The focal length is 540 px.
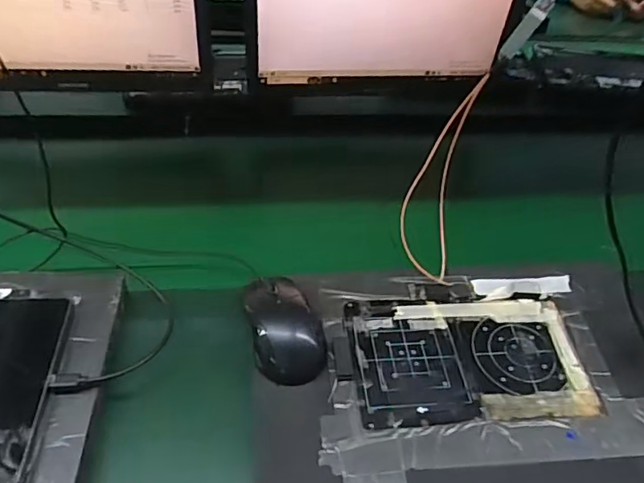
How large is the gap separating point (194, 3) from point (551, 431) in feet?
2.00

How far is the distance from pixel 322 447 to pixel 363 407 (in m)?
0.05

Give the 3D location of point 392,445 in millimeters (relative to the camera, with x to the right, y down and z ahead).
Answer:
(57, 163, 435)

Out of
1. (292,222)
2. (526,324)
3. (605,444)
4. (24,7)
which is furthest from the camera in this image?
(292,222)

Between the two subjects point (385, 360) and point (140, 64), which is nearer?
point (385, 360)

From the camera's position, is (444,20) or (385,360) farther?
(444,20)

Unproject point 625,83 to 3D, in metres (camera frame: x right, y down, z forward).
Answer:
(0.509, -0.264, 0.909)

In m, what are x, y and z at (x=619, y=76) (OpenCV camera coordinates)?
(0.508, -0.282, 0.927)

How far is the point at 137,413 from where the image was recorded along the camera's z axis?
0.47 m

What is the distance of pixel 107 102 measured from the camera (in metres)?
0.81

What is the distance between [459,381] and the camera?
1.576ft

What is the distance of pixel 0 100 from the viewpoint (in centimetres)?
79.3

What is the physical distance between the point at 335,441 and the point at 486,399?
0.453 feet

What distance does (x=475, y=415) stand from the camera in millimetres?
458

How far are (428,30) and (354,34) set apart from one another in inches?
3.84

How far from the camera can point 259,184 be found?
814mm

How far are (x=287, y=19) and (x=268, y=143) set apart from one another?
18.4 centimetres

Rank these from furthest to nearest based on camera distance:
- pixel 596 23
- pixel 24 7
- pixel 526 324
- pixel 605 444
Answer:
pixel 596 23 → pixel 24 7 → pixel 526 324 → pixel 605 444

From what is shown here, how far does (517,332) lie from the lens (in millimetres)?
519

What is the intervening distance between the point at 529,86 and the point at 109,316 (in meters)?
0.72

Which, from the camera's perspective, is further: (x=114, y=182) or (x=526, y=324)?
(x=114, y=182)

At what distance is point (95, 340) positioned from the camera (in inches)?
18.88

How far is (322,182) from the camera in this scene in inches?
31.14
